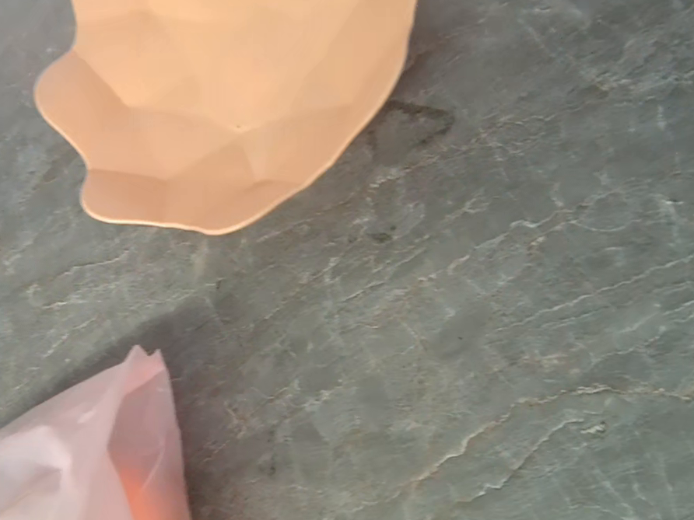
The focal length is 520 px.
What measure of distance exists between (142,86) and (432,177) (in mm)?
209

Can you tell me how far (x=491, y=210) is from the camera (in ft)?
0.986

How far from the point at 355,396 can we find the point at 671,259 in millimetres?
161

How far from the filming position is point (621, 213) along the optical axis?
284 mm

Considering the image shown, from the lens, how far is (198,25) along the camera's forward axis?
367 millimetres

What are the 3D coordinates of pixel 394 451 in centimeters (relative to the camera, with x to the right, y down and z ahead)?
(2.4, 9.7, 28.3)

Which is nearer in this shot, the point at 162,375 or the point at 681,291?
the point at 681,291

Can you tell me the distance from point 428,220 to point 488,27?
0.106 m

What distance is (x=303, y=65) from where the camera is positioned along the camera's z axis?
1.129ft

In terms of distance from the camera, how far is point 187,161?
33.9cm

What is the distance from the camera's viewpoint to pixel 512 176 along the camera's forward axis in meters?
0.301

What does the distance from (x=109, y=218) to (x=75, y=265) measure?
0.368ft

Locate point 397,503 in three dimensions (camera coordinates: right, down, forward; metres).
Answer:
(0.025, 0.121, 0.276)

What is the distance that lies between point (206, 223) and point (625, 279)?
209mm

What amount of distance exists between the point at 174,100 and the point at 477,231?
0.710 feet

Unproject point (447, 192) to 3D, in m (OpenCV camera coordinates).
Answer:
(0.052, -0.033, 0.309)

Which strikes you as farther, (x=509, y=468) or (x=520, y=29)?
(x=520, y=29)

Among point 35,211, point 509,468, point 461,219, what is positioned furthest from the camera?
point 35,211

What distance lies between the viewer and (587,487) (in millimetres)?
259

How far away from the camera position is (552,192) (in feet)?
0.967

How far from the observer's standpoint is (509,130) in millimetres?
307

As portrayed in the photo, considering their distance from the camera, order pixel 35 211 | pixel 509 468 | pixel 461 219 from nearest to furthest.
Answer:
1. pixel 509 468
2. pixel 461 219
3. pixel 35 211

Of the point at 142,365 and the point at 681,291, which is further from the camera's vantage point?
the point at 142,365
